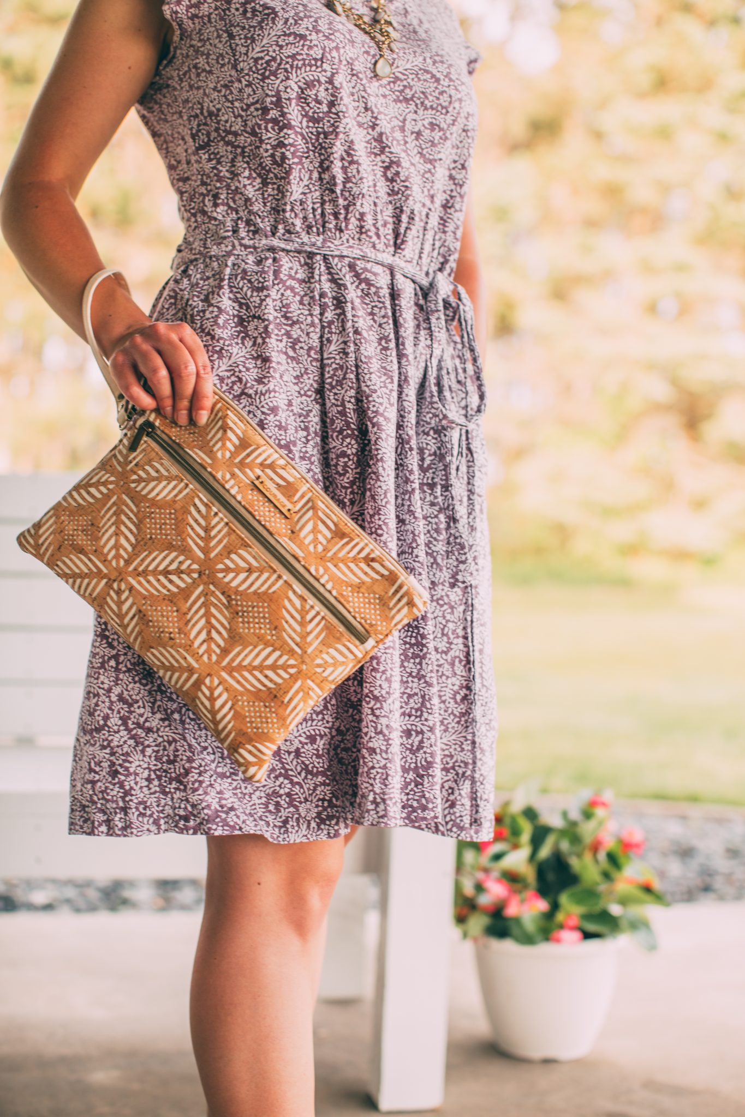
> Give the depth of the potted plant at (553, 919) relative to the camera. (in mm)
2780
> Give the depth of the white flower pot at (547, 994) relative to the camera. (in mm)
2747
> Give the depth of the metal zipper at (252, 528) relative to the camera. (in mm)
1663
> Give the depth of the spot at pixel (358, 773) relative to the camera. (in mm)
1768
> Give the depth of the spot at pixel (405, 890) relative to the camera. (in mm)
2566
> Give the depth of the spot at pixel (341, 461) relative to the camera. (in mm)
1817
